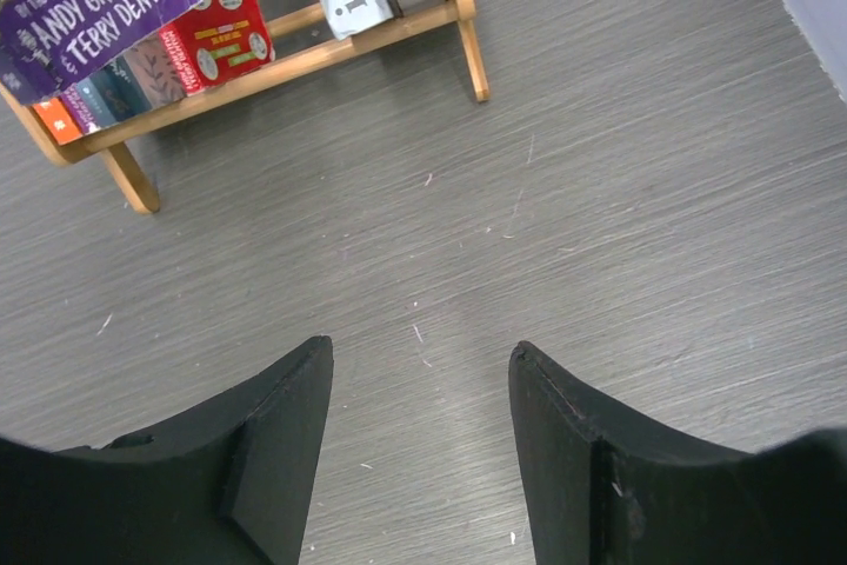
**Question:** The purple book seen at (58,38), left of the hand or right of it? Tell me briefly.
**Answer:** I'd say left.

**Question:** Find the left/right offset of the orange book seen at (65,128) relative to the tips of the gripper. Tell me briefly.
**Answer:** Best guess: 280 mm to the left.

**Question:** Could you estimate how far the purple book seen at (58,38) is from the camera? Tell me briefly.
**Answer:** It's roughly 226 mm from the lens.

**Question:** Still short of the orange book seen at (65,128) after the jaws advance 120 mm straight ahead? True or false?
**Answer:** True

